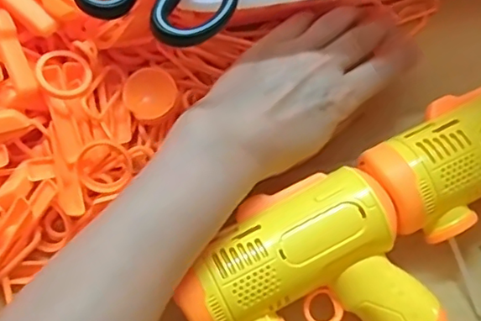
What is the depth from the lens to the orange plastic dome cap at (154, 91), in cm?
38.1
